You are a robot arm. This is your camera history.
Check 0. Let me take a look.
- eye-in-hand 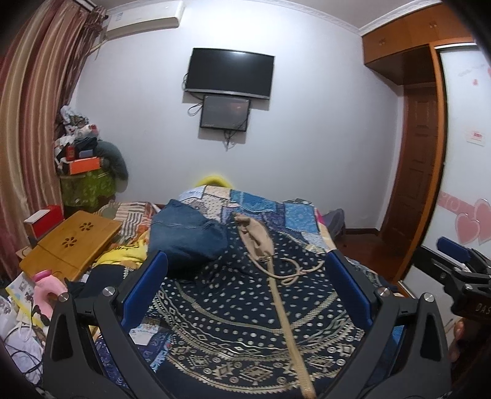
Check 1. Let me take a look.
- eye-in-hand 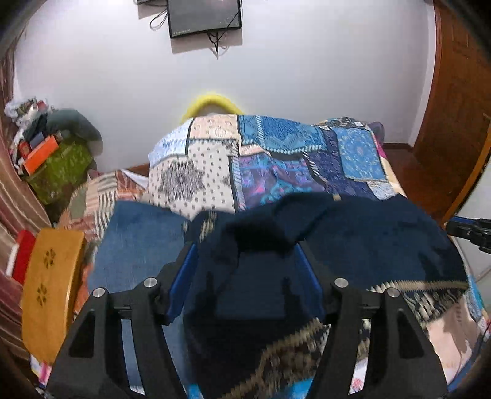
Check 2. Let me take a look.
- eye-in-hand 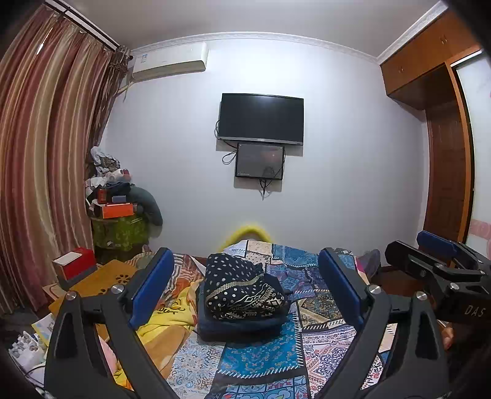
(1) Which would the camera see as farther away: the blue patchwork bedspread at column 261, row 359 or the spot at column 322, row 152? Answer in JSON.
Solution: {"estimate": "spot at column 322, row 152"}
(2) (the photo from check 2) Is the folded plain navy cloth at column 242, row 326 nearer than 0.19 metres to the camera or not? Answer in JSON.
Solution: {"estimate": false}
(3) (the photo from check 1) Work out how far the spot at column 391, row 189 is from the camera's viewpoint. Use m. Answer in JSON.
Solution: {"estimate_m": 0.47}
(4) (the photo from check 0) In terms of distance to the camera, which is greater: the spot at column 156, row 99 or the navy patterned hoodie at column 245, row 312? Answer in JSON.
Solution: {"estimate": "spot at column 156, row 99"}
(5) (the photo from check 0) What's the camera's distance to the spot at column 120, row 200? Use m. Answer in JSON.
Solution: {"estimate_m": 1.64}
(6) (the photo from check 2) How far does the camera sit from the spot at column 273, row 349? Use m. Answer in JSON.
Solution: {"estimate_m": 0.39}
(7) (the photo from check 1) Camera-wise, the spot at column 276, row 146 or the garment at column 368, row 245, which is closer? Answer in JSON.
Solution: {"estimate": "garment at column 368, row 245"}
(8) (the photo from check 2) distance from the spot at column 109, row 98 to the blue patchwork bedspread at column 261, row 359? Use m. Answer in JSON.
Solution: {"estimate_m": 2.43}
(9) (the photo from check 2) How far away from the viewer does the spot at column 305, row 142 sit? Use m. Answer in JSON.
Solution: {"estimate_m": 1.59}
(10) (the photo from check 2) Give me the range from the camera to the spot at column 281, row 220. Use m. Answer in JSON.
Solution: {"estimate_m": 1.68}
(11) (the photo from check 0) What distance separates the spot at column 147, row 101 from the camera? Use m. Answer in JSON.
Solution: {"estimate_m": 1.38}
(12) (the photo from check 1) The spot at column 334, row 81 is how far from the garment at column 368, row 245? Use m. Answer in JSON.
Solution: {"estimate_m": 1.33}
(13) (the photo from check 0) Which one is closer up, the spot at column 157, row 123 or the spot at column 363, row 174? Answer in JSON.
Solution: {"estimate": "spot at column 157, row 123"}
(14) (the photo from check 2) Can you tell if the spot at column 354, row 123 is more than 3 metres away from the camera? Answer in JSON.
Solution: {"estimate": false}
